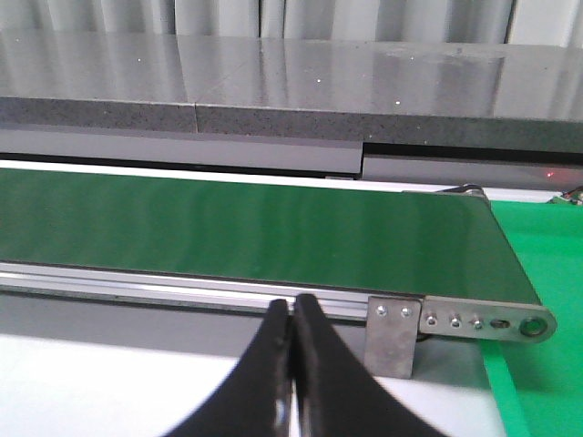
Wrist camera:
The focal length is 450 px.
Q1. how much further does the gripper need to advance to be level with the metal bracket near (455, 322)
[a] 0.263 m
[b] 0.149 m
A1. b

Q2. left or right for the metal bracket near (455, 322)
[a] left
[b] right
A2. b

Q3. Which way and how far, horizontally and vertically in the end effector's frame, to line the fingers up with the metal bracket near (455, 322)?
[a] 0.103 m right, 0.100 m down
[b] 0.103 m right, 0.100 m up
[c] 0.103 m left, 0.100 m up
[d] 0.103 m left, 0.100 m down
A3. a

